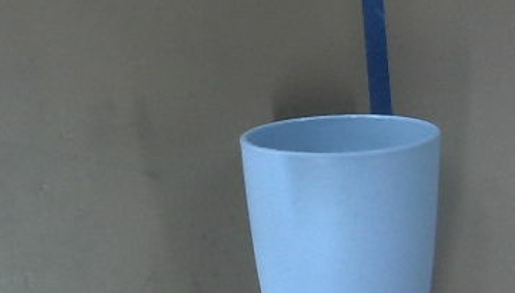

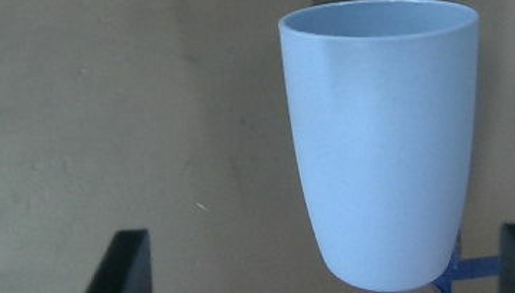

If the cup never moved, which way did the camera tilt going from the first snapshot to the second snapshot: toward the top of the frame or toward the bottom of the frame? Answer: toward the bottom of the frame
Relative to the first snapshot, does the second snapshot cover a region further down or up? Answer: down
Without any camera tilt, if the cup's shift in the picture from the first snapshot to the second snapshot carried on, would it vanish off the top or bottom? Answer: top
